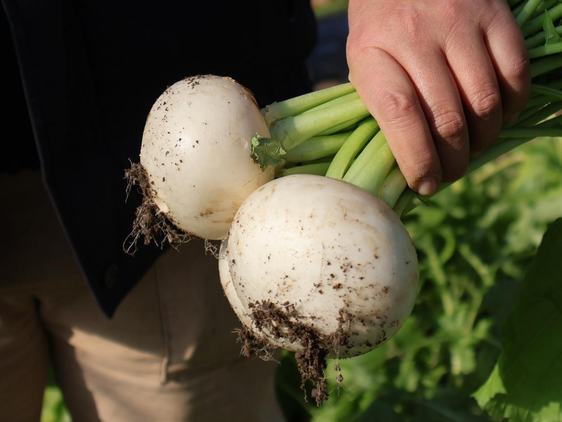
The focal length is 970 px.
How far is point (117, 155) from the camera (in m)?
0.53
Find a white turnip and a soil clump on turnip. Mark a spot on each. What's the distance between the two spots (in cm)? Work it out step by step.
White turnip: at (320, 266), depth ≈ 42.9 cm
Soil clump on turnip: at (298, 335), depth ≈ 43.9 cm
Offset in the image plane ≈ 3.4 cm
Depth offset = 43.9 - 42.9 = 1.0 cm
Distance = sqrt(offset in the image plane^2 + depth offset^2) = sqrt(3.4^2 + 1.0^2) = 3.5 cm
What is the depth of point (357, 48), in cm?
45.0
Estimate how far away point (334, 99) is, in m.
0.49
